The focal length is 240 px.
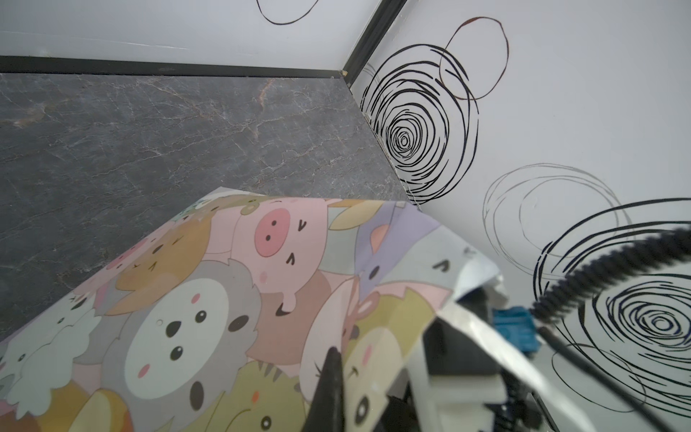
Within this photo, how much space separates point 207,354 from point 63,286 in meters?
0.209

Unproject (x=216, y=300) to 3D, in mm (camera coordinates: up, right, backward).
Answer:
(-46, -77, -147)

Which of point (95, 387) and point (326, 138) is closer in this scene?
point (95, 387)

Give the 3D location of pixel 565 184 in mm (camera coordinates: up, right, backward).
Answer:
(51, 359, -390)

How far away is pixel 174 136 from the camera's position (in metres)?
0.326

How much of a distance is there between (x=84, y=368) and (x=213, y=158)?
9.89 inches

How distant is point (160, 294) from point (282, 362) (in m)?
0.113

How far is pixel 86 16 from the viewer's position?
0.952ft

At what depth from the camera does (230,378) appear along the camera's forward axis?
0.398 ft

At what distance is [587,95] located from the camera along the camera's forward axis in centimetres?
34.5

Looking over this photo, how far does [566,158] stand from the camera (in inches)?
14.98

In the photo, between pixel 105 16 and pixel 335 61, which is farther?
pixel 335 61

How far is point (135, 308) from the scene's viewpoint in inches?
6.70

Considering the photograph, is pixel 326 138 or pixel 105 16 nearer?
pixel 105 16

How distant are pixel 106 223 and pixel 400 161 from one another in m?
0.542

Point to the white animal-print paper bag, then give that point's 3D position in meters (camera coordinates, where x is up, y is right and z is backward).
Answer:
(223, 299), at (-0.046, -0.072, -0.145)

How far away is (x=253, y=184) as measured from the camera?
360 millimetres

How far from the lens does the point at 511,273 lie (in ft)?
1.605
